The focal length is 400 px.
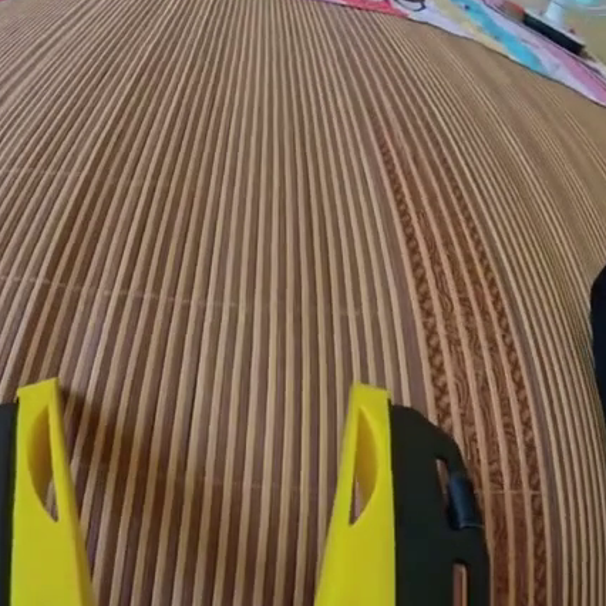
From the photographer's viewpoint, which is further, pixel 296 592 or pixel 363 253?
pixel 363 253

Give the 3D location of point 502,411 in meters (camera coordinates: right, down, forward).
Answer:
(0.104, 0.049, 0.190)

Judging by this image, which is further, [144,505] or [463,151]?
[463,151]

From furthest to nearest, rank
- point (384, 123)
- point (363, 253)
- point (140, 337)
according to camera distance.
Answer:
1. point (384, 123)
2. point (363, 253)
3. point (140, 337)

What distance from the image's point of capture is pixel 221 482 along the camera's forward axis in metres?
0.134

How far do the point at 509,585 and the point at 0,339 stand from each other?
25.5 centimetres

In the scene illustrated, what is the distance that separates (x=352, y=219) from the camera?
241 millimetres

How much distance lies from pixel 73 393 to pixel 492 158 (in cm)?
37.8

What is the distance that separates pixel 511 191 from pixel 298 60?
0.764 feet

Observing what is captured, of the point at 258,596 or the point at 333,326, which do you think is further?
the point at 333,326

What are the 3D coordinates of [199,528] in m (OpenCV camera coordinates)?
(-0.034, 0.079, 0.121)

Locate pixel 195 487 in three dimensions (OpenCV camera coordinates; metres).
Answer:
(-0.037, 0.066, 0.130)

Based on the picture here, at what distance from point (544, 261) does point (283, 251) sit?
198 mm

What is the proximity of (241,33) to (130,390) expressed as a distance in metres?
0.423

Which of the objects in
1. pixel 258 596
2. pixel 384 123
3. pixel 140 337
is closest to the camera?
pixel 258 596

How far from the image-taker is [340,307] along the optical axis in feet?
0.648

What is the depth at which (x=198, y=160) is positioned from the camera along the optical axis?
0.225 m

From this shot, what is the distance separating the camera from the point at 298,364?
0.569 feet

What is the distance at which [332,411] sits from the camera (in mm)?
166

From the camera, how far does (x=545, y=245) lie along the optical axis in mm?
289

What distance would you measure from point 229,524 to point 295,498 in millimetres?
27

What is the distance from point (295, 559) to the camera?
0.408ft

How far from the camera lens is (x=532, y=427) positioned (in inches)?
7.51
